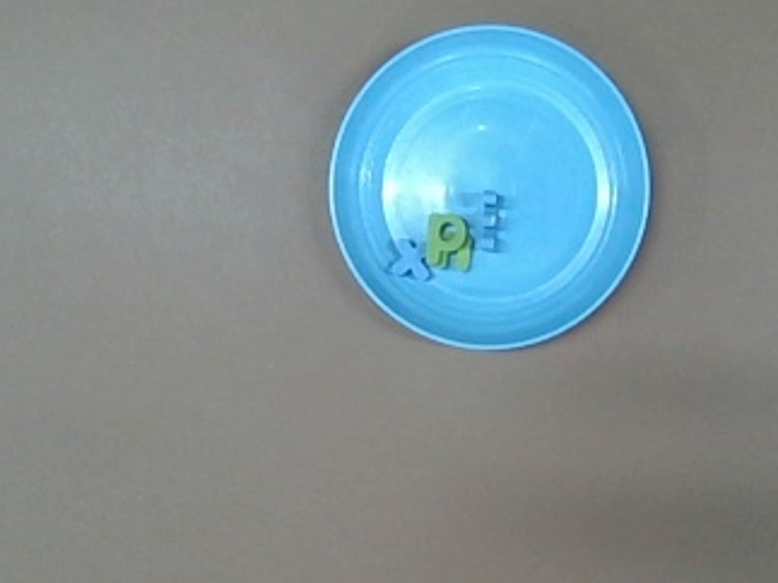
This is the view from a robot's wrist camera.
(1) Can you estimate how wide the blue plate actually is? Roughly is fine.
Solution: 20 cm
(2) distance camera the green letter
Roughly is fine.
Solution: 60 cm
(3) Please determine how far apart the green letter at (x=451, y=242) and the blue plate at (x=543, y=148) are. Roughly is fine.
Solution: 8 cm
